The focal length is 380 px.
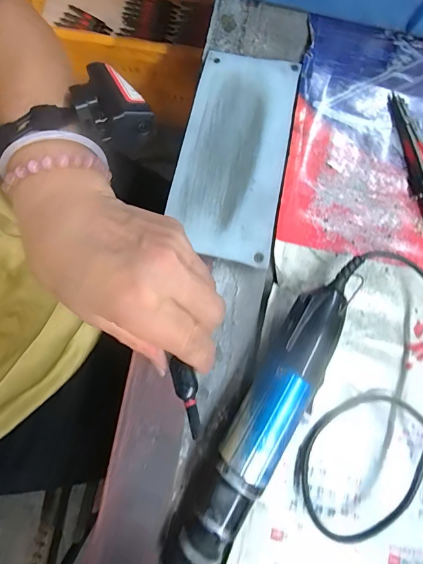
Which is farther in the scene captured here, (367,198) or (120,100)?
(367,198)

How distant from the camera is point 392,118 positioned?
0.33m

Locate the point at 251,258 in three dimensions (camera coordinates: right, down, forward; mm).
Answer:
(35, -25, 318)

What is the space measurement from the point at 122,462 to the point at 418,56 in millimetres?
446

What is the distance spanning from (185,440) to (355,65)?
0.36 metres

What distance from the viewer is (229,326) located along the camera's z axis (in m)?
0.32

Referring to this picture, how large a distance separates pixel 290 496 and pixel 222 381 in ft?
0.29

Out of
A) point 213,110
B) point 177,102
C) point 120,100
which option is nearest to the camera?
point 120,100

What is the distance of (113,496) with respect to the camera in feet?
1.07

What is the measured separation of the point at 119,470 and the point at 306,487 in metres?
0.14

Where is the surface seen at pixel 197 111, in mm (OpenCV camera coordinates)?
(-12, -160, 318)

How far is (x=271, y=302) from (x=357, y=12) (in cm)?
29.3

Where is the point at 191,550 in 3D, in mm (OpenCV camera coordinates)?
(-11, 156, 292)

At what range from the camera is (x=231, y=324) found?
32.4cm

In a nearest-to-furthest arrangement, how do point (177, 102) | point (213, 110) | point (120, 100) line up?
1. point (120, 100)
2. point (213, 110)
3. point (177, 102)

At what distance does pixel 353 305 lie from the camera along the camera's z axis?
0.32 meters

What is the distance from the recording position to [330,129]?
12.91 inches

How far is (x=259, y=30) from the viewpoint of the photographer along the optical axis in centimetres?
33.3

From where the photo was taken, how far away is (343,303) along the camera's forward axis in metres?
0.29

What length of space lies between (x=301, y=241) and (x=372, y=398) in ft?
0.42

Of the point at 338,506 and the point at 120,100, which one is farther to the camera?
the point at 338,506

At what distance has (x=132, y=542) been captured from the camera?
0.32 meters

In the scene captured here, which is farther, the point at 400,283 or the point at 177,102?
the point at 177,102
